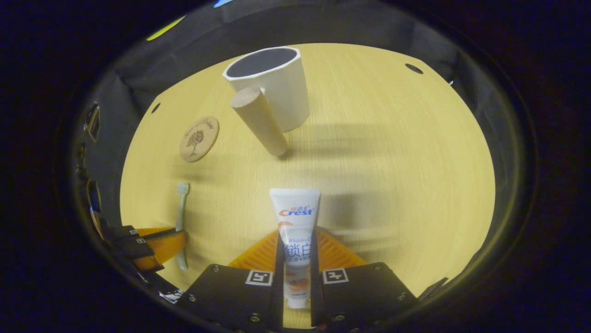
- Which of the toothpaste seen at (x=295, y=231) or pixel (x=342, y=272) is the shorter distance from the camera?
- Pixel (x=342, y=272)
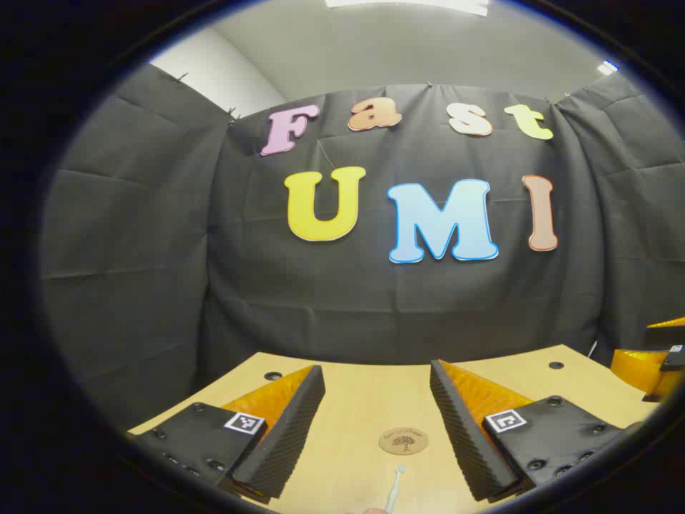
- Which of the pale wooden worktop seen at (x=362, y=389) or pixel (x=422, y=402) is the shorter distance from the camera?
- Pixel (x=422, y=402)
